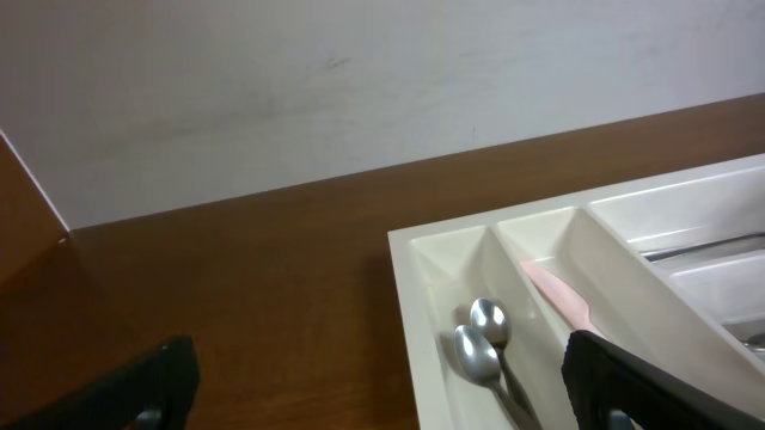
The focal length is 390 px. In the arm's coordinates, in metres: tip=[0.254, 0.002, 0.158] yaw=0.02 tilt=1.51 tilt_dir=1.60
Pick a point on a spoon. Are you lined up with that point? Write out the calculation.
Spoon: pixel (490, 323)
Going straight down, the gripper lands: below the image
Gap right in the image ≈ 0.052 m
Gap up in the image ≈ 0.144 m
Image right, in the arm's axes = (cos(yaw), sin(yaw)) = (cos(0.02), sin(0.02)) = (1.000, 0.020)
Image up, in the arm's axes = (-sin(yaw), cos(yaw)) = (-0.020, 1.000)
Move = gap right * image right + gap up * image up = 0.052 * (1.000, 0.020) + 0.144 * (-0.020, 1.000) = (0.049, 0.145) m
Target = tip + move = (0.254, 0.002) + (0.049, 0.145) = (0.303, 0.147) m
Distance to move = sqrt(0.049^2 + 0.145^2) = 0.153 m
Lined up (within 0.02 m)? 0.153 >= 0.02, so no
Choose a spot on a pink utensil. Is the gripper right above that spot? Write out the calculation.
Pink utensil: pixel (564, 298)
Going straight down, the gripper lands: below the image
Gap right in the image ≈ 0.118 m
Gap up in the image ≈ 0.175 m
Image right, in the arm's axes = (cos(yaw), sin(yaw)) = (cos(0.02), sin(0.02)) = (1.000, 0.020)
Image up, in the arm's axes = (-sin(yaw), cos(yaw)) = (-0.020, 1.000)
Move = gap right * image right + gap up * image up = 0.118 * (1.000, 0.020) + 0.175 * (-0.020, 1.000) = (0.114, 0.177) m
Target = tip + move = (0.254, 0.002) + (0.114, 0.177) = (0.368, 0.179) m
Distance to move = sqrt(0.114^2 + 0.177^2) = 0.211 m
Lined up (within 0.02 m)? 0.211 >= 0.02, so no
